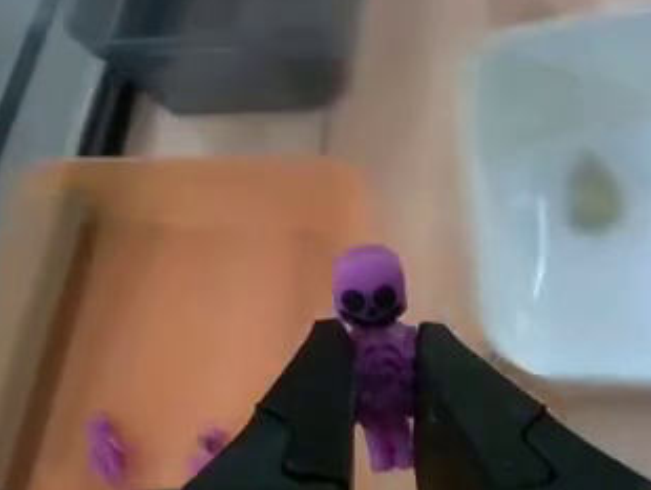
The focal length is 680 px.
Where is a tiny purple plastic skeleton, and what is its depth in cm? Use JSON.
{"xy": [368, 272], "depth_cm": 10.2}
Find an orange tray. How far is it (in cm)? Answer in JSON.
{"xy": [154, 295], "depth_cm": 37.1}
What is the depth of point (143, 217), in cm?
38.0
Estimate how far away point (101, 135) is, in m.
0.405
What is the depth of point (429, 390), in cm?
8.2
